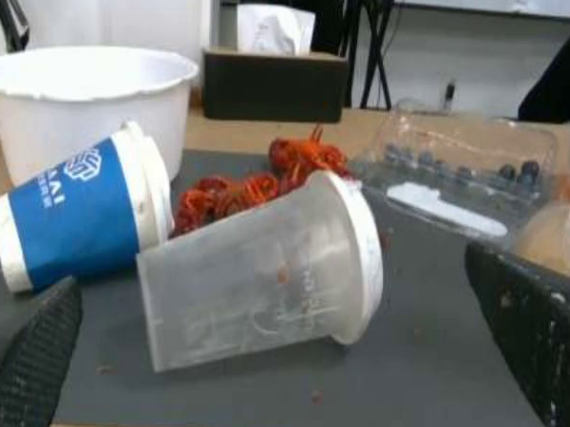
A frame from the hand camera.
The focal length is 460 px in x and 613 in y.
- How far from the camera would you say the spot at (468,304) is in millimeters? Digits only.
= 391
- Compare the spot at (345,405) with the spot at (28,327): which one is closer to the camera?
= spot at (28,327)
- Camera-wise, the spot at (329,373) or the spot at (391,24), which is closer?
= spot at (329,373)
- Depth of the spot at (462,279) minus depth of the spot at (330,242) in millimeters? Digits only.
= 133
- what is distance between the spot at (28,327) and the spot at (391,24)
Answer in millimeters. Digits only.
= 2814
